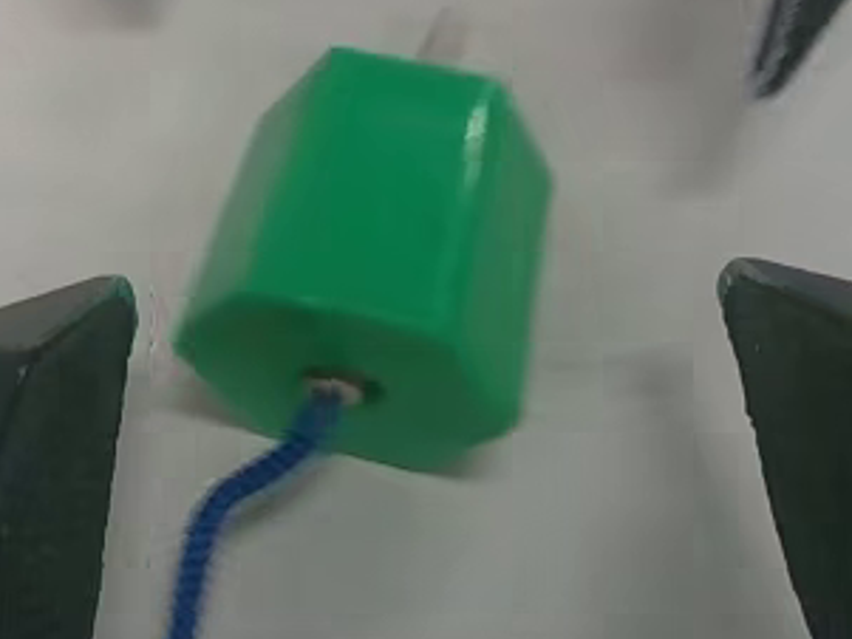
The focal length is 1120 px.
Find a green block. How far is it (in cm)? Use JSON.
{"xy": [377, 241], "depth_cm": 9.3}
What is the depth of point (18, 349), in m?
0.074
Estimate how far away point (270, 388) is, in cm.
10.0
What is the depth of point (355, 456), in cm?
10.7
